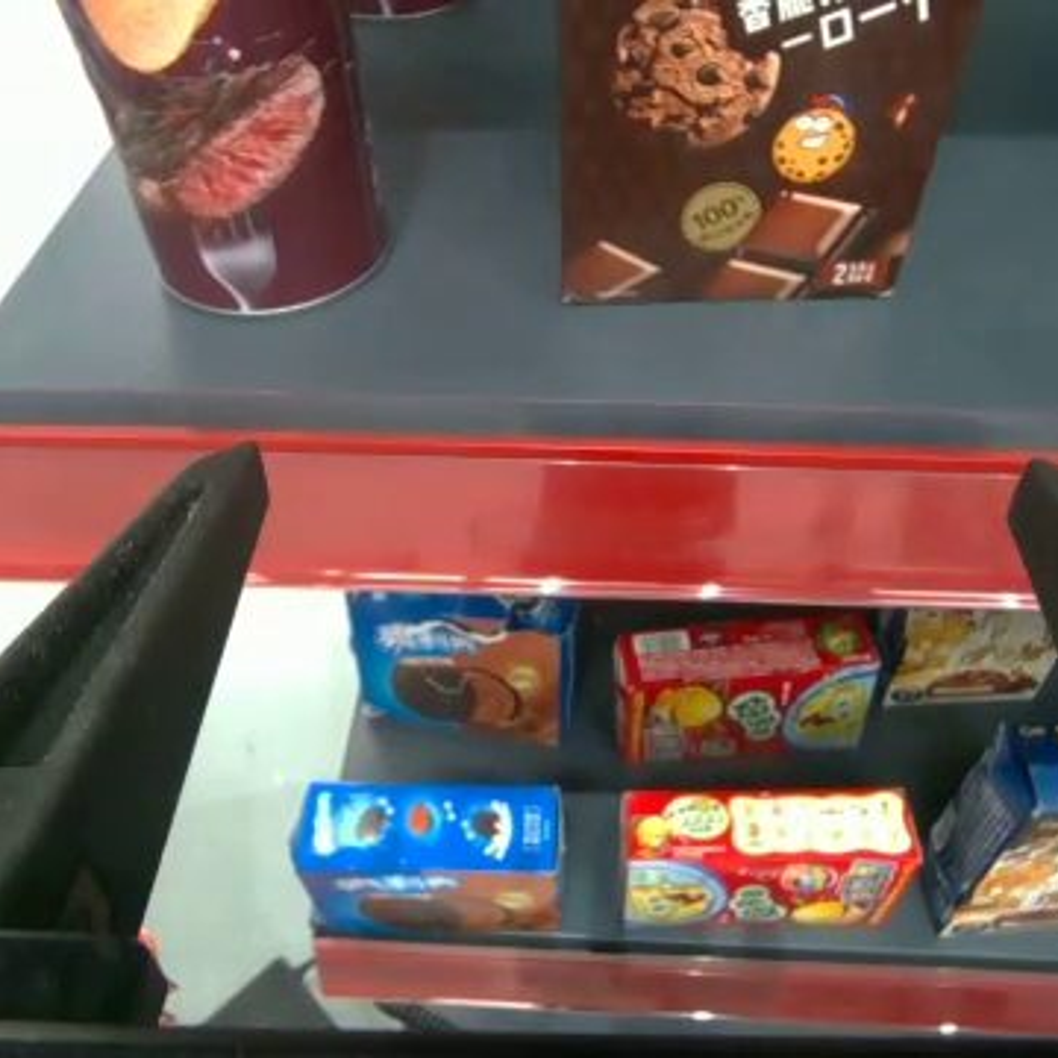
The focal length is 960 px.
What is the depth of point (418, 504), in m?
0.234
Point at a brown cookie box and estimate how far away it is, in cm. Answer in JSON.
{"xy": [683, 92], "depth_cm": 20.9}
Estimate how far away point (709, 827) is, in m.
0.498
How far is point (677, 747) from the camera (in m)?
0.589
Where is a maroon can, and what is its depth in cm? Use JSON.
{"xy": [224, 83], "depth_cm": 20.3}
